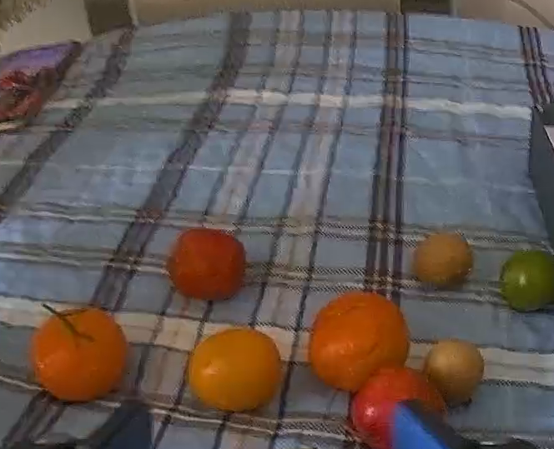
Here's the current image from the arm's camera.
Operator: In terms of depth, which comes first from the camera: the surface at 350,189 or the surface at 185,29? Tell me briefly.
Robot: The closer one is the surface at 350,189.
Operator: quick q: the surface at 423,264 farther from cam than the surface at 174,110?
Robot: no
Operator: i need the depth for the surface at 470,152
Roughly is fine. Tell me briefly.
Robot: Depth: 35 centimetres.
Operator: Depth to the surface at 111,117, please. Roughly is fine. Tell me briefly.
Robot: I'd say 43 centimetres.
Operator: Less than 10 centimetres from the camera: is that where the surface at 171,425 is?
Robot: no
Operator: How far off is the surface at 171,425 from the surface at 470,152? Roughly is fine. Tell me briefly.
Robot: Around 23 centimetres, point to point.
